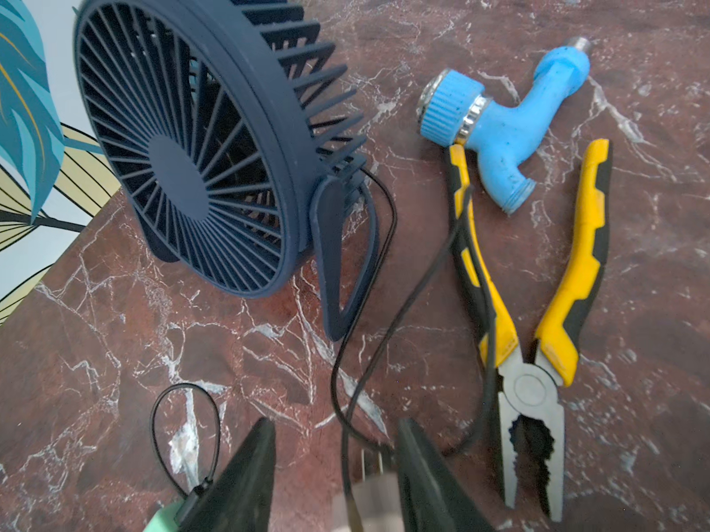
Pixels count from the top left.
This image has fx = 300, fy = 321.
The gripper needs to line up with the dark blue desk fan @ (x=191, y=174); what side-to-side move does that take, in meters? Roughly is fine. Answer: For the dark blue desk fan @ (x=191, y=174): 0.06 m to the left.
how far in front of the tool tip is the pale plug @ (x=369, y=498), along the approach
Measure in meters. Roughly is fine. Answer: 0.02 m more.
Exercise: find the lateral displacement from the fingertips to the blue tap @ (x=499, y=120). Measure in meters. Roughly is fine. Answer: Roughly 0.09 m to the right.
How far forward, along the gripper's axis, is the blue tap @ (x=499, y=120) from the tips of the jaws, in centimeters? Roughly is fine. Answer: 12 cm ahead.
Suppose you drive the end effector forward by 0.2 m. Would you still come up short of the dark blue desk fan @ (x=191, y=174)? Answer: no
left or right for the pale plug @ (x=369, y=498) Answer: Looks like right.
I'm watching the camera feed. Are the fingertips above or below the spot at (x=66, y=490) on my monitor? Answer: In the photo, the fingertips are above the spot at (x=66, y=490).
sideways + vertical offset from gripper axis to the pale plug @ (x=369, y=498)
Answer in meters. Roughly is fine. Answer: In the gripper frame, pointing the fingers straight at the pale plug @ (x=369, y=498) calls for a shift of 0.02 m to the right and 0.08 m down.
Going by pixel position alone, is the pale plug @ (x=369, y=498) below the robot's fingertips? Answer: Yes.
